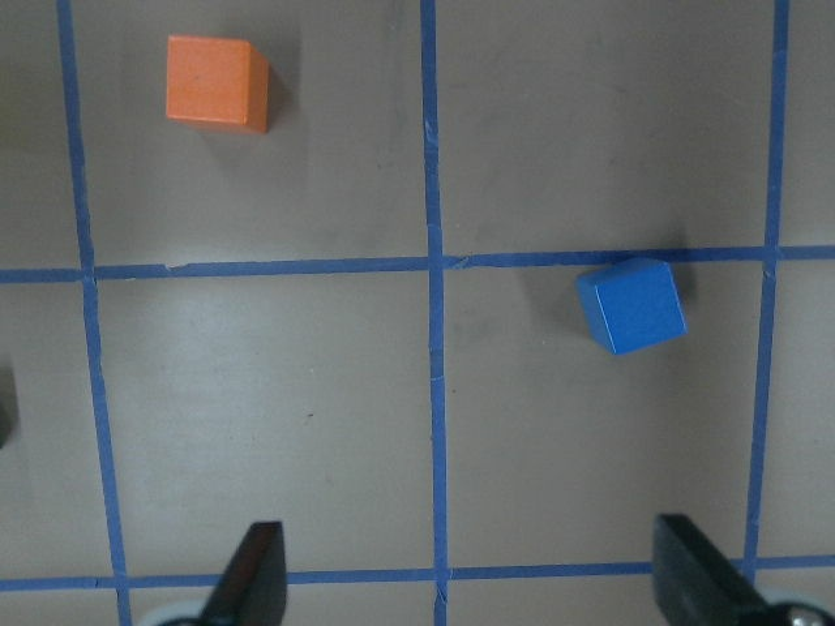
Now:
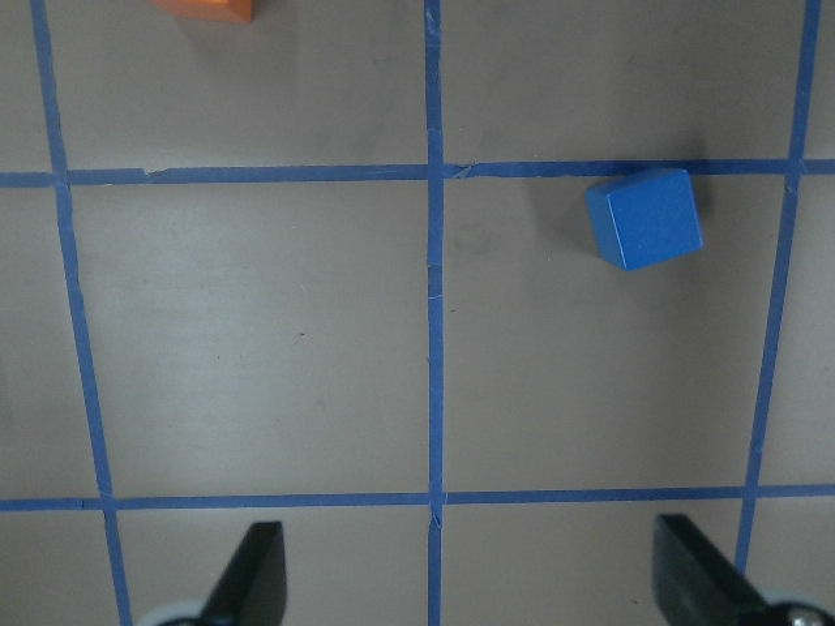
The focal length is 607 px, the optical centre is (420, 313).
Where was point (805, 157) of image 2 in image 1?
[780, 244]
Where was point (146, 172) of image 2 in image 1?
[167, 267]
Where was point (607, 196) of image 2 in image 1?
[595, 287]
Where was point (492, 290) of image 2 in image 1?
[491, 371]
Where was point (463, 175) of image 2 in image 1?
[462, 265]
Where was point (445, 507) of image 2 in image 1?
[450, 583]
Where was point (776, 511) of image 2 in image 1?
[776, 584]
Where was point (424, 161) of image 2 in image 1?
[425, 253]
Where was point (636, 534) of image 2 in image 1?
[638, 608]
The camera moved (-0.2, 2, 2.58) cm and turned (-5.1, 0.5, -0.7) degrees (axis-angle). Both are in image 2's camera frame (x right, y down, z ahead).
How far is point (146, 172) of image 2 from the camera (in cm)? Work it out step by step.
In image 1: (167, 267)
Lens distortion: small
Corrected for the turn = (167, 267) rotated by (5.1, -0.5, 0.7) degrees = (159, 209)
Disparity in y = 209 - 172 = 37 px
Pixels from centre = 209 - 313 = -104 px
Depth = (focal length * move down - pixels from centre * move ahead) / disparity = (607 * 2 - (-104) * 2.58) / 37 = (1214 - (-268.32)) / 37 = 1482.32 / 37 = 40.1 cm
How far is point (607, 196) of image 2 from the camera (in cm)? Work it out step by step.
In image 1: (595, 287)
Lens distortion: small
Corrected for the turn = (595, 287) rotated by (5.1, -0.5, 0.7) degrees = (591, 235)
Disparity in y = 235 - 196 = 39 px
Pixels from centre = 235 - 313 = -78 px
Depth = (focal length * move down - pixels from centre * move ahead) / disparity = (607 * 2 - (-78) * 2.58) / 39 = (1214 - (-201.24)) / 39 = 1415.24 / 39 = 36.3 cm
